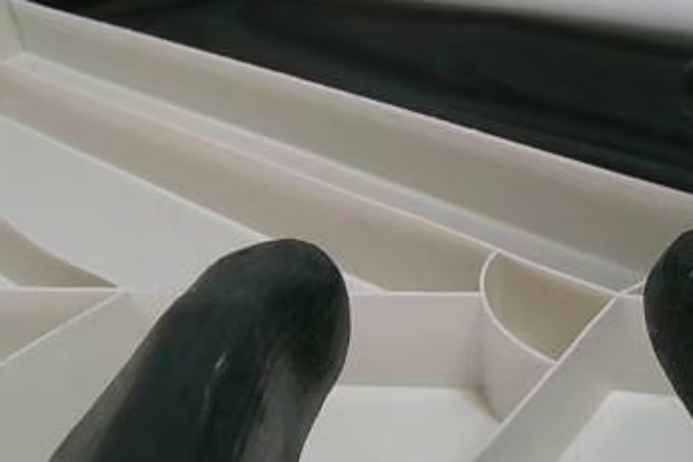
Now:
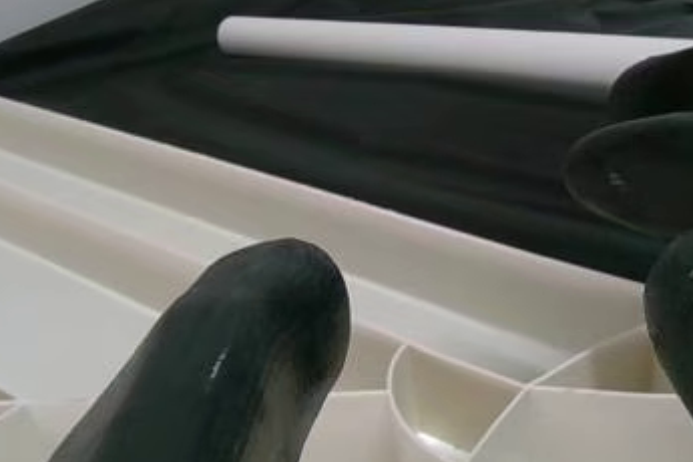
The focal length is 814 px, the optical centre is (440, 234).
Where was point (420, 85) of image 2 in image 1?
[499, 26]
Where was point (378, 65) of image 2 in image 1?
[457, 5]
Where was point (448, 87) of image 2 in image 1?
[528, 29]
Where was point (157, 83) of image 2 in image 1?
[234, 16]
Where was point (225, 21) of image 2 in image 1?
out of view
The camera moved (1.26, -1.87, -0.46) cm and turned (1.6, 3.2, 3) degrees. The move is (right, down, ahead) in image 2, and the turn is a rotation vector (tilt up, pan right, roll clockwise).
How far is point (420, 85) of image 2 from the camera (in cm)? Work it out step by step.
In image 1: (499, 26)
Lens distortion: small
With the camera's turn undone = (499, 26) rotated by (-1.6, -3.2, -3) degrees = (443, 49)
Parallax in y = 49 - 85 = -36 px
Pixels from centre = 49 - 234 = -185 px
Depth = (focal length * move down - pixels from centre * move ahead) / parallax = (814 * (-1.87) - (-185) * (-0.46)) / (-36) = (-1522.18 - 85.1) / (-36) = -1607.28 / (-36) = 44.6 cm
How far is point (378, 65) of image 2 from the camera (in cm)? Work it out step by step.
In image 1: (457, 5)
Lens distortion: small
With the camera's turn undone = (457, 5) rotated by (-1.6, -3.2, -3) degrees = (400, 30)
Parallax in y = 30 - 65 = -35 px
Pixels from centre = 30 - 234 = -204 px
Depth = (focal length * move down - pixels from centre * move ahead) / parallax = (814 * (-1.87) - (-204) * (-0.46)) / (-35) = (-1522.18 - 93.84) / (-35) = -1616.02 / (-35) = 46.2 cm
